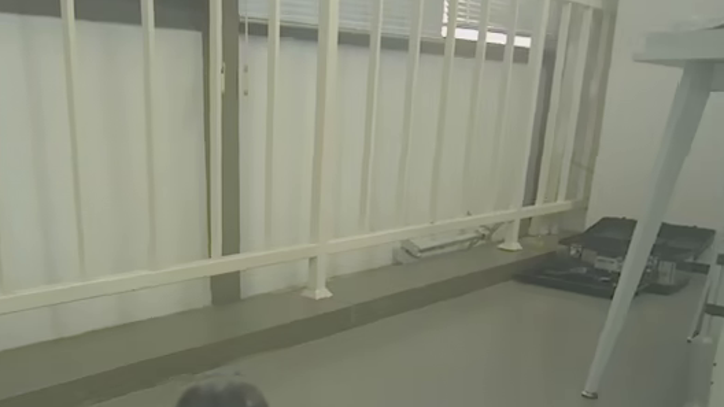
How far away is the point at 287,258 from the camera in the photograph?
1.765 metres

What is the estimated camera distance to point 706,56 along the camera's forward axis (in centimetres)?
129.7

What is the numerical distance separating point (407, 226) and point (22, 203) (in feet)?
3.621

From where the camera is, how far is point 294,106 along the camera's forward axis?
66.57 inches

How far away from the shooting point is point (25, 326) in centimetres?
140.4

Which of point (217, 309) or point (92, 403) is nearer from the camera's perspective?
point (92, 403)

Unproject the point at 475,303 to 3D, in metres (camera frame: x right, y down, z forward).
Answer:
(0.338, 0.312, 2.149)

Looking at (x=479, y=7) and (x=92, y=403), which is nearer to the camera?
(x=92, y=403)

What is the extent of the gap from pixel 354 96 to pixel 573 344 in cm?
84.7

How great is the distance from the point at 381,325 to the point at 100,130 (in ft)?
3.026

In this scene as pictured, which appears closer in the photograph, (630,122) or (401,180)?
(401,180)

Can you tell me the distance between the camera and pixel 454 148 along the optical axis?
217.6 cm

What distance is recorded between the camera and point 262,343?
65.03 inches

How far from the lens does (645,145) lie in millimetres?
2710

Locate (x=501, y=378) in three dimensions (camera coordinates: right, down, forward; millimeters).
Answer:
(309, 399, 1577)

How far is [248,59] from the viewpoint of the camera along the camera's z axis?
160.4 cm

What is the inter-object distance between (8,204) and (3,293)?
181 mm

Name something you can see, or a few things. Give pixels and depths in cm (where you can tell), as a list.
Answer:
- white stand (671, 159)
- white railing (242, 95): 160.1 cm
